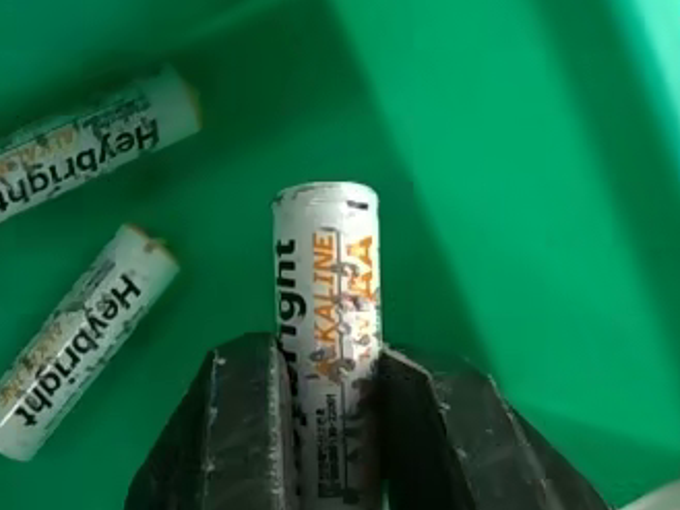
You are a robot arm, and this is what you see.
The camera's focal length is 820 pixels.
- Who is nearer to the camera, the spot at pixel (664,11) or the spot at pixel (244,153)?
- Pretty sure it's the spot at pixel (664,11).
- Could you figure out which of the spot at pixel (317,275) and the spot at pixel (282,126) is farther away?
- The spot at pixel (282,126) is further.
- Estimate the distance from the camera to the white battery near (325,368). In inches, please.
- Its depth is about 3.9 inches.
- How distant is the white battery near (325,368) from the spot at pixel (664,11) (inches)?
- Approximately 2.5 inches.
- What depth would a depth sensor at the camera report for the spot at pixel (399,106) (inches)?
- About 6.8 inches.
- What's the depth of the spot at pixel (112,271) in this frame (inches)?
- About 6.1 inches from the camera.
